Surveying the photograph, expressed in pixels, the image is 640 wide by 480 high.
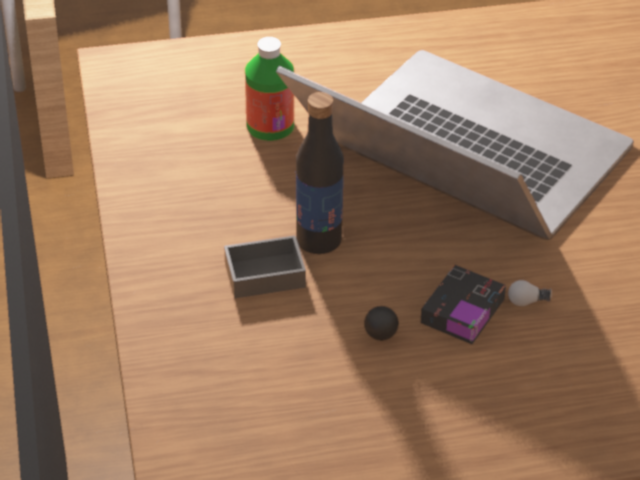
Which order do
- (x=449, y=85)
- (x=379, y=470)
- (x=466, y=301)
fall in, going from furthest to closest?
1. (x=449, y=85)
2. (x=466, y=301)
3. (x=379, y=470)

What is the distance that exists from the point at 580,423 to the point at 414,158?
420 millimetres

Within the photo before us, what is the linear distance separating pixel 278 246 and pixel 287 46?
448mm

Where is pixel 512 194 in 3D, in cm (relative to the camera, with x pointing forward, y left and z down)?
(212.9, -23.7, -5.6)

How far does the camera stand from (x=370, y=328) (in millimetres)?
2098

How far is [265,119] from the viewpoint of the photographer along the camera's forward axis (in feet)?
7.77

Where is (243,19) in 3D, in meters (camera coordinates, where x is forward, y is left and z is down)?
(4.167, 0.184, -0.531)

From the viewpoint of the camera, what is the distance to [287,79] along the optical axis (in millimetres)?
2202

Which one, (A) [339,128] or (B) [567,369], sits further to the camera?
(A) [339,128]

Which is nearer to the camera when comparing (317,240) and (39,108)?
(317,240)

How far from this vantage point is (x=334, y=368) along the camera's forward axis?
2.09 metres

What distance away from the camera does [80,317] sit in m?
3.44

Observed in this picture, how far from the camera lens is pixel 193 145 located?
7.831ft

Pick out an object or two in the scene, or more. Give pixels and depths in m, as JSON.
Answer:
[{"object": "ball", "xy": [381, 323], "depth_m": 2.092}, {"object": "bulb", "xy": [527, 293], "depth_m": 2.146}]

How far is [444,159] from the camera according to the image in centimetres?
215.0

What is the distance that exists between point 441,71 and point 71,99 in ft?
5.34

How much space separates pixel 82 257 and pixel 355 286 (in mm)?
1475

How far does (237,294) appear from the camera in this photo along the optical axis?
2.17 metres
